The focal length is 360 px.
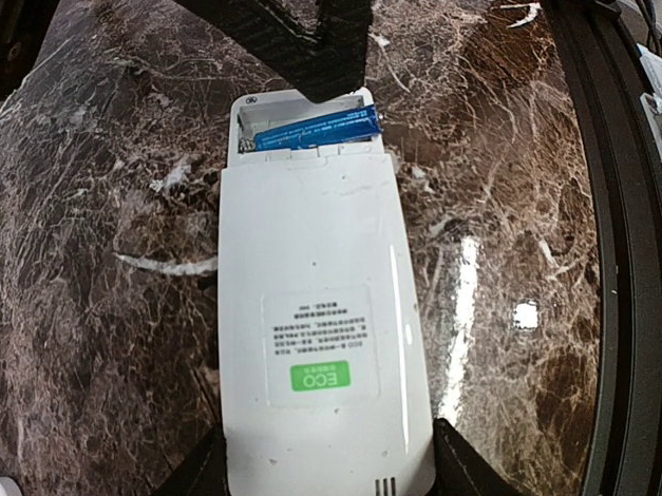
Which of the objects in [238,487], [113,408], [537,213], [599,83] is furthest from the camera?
[599,83]

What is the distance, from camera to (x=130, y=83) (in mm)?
150

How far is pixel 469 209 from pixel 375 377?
70 millimetres

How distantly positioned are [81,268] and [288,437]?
99 mm

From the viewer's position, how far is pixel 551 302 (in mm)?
110

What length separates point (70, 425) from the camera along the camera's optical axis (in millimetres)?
94

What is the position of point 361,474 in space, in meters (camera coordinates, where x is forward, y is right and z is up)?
(0.078, 0.008, -0.056)

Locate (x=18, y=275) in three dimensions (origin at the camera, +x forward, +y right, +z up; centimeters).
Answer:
(11.4, -13.3, -1.2)

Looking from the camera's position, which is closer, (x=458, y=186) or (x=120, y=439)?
(x=120, y=439)

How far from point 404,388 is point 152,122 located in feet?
0.470

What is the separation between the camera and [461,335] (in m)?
0.107

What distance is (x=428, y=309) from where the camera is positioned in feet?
0.362

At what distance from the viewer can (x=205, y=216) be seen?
123 mm

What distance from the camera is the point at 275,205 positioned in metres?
0.105

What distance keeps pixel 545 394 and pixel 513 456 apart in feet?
0.076

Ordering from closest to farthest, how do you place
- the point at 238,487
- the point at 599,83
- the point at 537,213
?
the point at 238,487, the point at 537,213, the point at 599,83

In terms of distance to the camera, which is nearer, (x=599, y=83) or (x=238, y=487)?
(x=238, y=487)

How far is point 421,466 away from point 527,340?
56 mm

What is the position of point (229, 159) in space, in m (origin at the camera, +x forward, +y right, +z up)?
(0.114, -0.033, 0.029)

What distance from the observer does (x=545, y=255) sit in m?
0.117

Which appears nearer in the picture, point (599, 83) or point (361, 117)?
point (361, 117)

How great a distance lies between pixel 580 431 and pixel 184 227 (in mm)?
158

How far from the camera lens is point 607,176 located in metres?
0.129
